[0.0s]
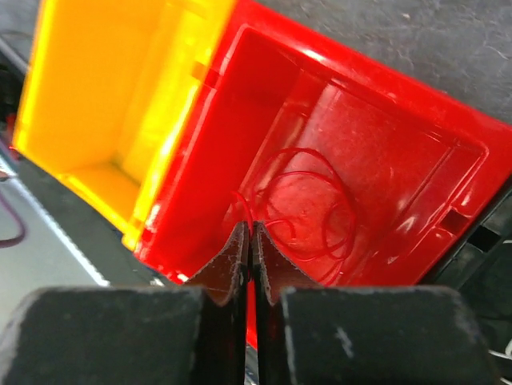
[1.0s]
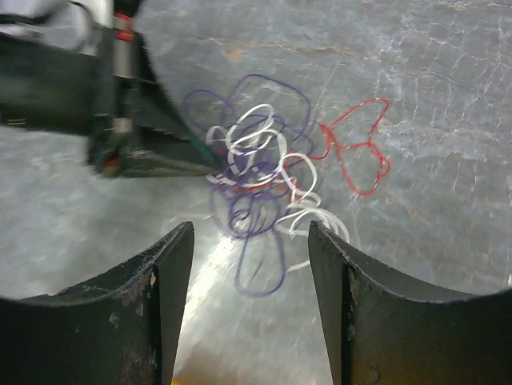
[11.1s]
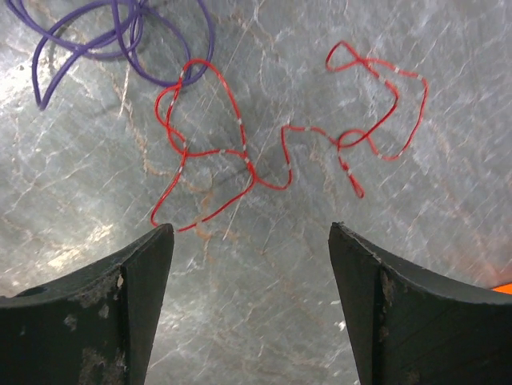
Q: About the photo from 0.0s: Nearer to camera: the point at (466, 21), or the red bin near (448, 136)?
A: red bin near (448, 136)
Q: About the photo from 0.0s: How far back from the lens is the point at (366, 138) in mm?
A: 185
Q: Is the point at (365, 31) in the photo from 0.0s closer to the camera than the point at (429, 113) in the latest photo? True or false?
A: true
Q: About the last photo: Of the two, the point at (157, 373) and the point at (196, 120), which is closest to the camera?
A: point at (196, 120)
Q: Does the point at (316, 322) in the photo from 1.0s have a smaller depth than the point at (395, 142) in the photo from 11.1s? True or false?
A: false
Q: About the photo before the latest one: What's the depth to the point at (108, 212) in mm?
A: 324
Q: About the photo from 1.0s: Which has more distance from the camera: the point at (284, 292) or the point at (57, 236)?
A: point at (57, 236)
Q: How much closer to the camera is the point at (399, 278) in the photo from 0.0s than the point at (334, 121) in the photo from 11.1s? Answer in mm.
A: 75
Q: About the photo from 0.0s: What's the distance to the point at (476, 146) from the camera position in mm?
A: 102
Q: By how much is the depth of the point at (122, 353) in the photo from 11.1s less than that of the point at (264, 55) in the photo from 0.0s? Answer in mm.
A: 51
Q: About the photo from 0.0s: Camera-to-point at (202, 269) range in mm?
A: 92
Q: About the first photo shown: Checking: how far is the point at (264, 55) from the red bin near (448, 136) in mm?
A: 84
